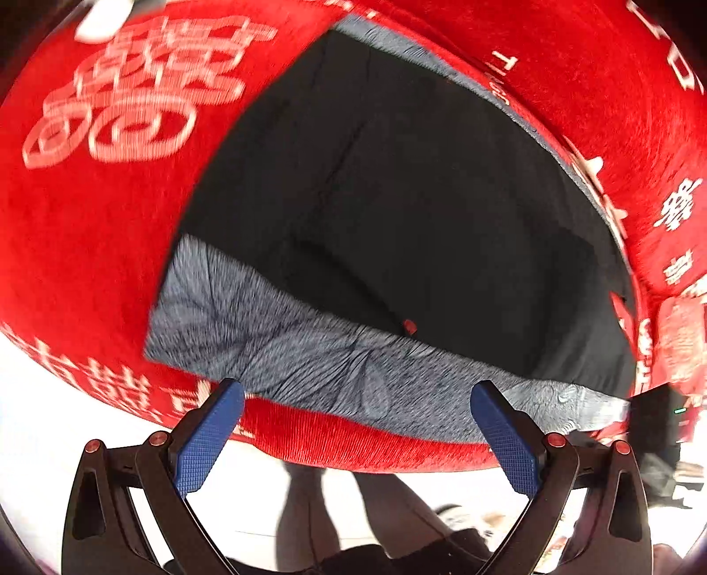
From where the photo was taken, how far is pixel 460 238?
144mm

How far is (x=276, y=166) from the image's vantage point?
0.119 meters

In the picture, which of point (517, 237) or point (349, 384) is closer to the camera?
point (349, 384)

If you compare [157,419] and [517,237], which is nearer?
[157,419]

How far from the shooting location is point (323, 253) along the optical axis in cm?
12.3

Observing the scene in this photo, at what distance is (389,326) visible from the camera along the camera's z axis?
12.8 cm

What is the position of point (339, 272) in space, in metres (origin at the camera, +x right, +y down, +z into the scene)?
(-0.007, -0.014, 0.124)

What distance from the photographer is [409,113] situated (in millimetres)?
152

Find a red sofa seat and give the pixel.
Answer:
[89, 230]

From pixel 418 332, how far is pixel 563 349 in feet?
0.475

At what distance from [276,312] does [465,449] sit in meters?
0.160

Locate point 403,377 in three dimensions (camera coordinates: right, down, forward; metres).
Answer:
(0.024, 0.037, 0.129)

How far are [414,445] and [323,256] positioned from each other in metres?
0.122

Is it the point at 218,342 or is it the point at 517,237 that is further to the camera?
the point at 517,237

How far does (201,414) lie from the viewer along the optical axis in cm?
7.8

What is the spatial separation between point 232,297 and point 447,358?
110mm

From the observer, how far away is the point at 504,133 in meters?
0.191

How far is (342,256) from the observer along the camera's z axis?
0.125 meters
